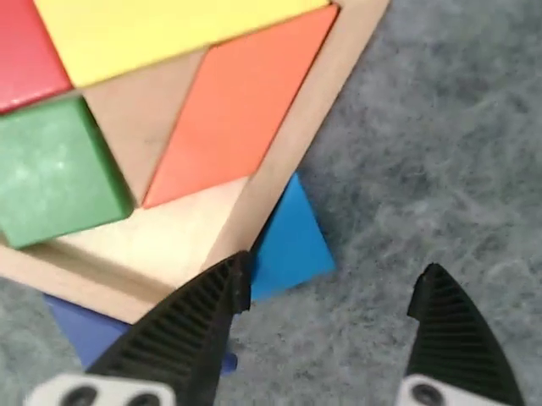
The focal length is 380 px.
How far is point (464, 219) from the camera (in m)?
0.129
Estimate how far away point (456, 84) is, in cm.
11.5
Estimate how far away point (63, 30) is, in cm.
9.7
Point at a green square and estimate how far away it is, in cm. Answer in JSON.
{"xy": [63, 185], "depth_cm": 11.1}
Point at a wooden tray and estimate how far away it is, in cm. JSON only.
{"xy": [107, 277], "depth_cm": 12.7}
